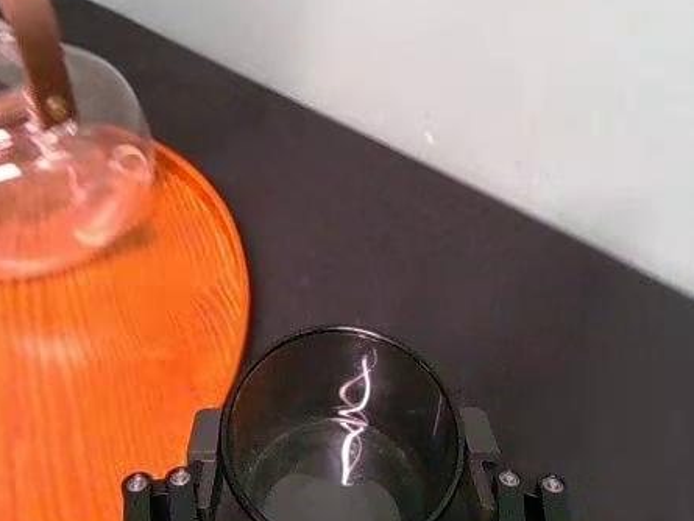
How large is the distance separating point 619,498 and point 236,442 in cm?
17.3

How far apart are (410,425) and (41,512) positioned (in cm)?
15.1

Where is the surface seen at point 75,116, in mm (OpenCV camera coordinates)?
(-123, -65, 271)

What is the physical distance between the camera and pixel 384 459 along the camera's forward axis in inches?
7.94

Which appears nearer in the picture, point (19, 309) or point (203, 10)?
point (19, 309)

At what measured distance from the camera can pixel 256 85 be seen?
0.473 m

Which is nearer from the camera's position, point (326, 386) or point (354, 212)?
point (326, 386)

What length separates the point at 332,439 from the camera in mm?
206

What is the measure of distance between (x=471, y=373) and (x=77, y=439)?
0.181m

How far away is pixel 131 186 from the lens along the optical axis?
265 mm

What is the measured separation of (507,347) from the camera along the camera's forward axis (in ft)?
1.023

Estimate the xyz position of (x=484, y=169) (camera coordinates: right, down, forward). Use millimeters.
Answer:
(88, -59, 397)

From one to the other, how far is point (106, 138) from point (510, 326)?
0.735 feet

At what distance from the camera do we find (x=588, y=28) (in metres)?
0.311

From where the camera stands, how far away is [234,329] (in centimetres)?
30.1

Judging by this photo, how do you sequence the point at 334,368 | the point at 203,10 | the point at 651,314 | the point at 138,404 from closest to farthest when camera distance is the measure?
the point at 334,368 → the point at 138,404 → the point at 651,314 → the point at 203,10

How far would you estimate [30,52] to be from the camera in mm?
238
